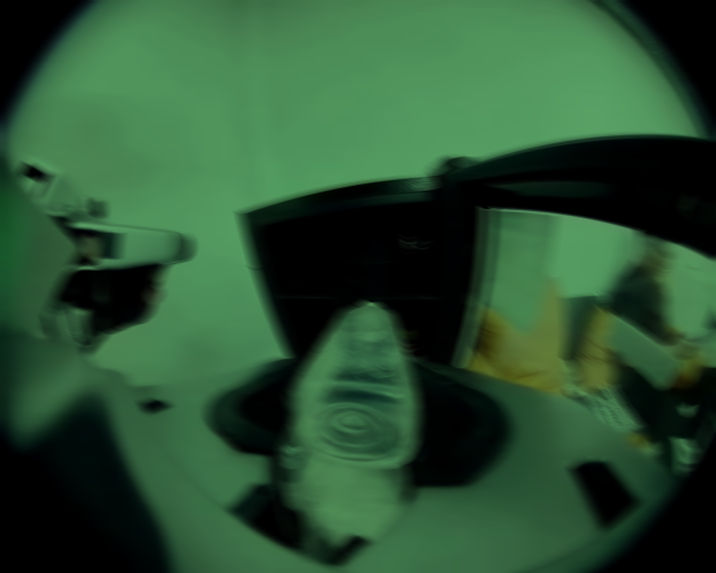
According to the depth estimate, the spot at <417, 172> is 46.0 centimeters from the camera.
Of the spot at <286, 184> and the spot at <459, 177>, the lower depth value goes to the spot at <459, 177>.
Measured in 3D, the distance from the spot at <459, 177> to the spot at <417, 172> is 40.7 centimeters.
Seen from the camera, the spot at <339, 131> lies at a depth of 44.7 centimeters.
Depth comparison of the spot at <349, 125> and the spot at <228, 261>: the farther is the spot at <228, 261>.
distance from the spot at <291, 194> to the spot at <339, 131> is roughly 27.8 centimeters
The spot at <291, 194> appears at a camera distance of 56.3 centimeters.
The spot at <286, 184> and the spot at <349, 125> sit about 30.0 centimeters from each other.
